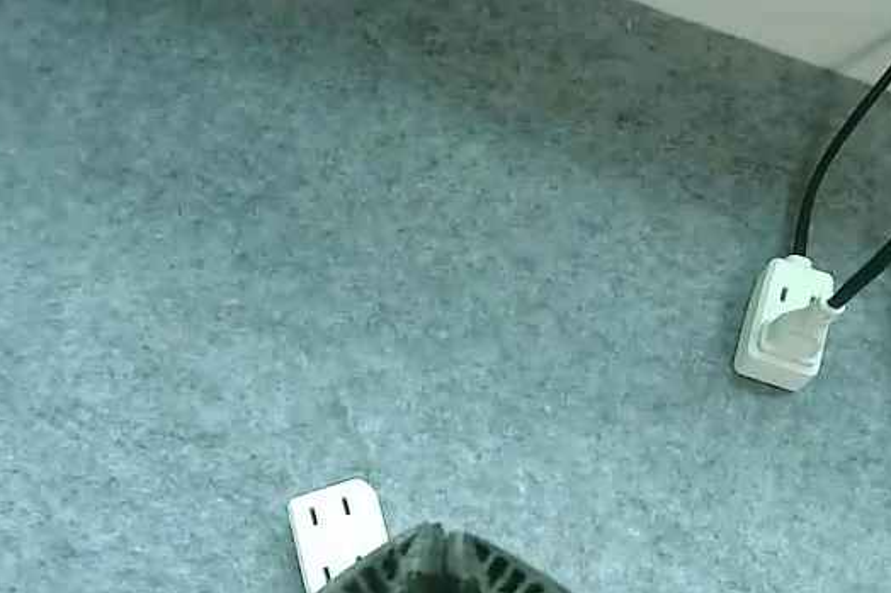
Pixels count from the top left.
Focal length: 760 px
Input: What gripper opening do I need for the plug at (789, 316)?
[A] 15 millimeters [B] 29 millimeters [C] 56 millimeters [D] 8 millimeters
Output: [B]
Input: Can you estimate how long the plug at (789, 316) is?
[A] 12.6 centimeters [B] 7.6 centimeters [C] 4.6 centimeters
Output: [C]
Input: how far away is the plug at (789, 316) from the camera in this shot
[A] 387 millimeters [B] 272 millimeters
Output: [B]
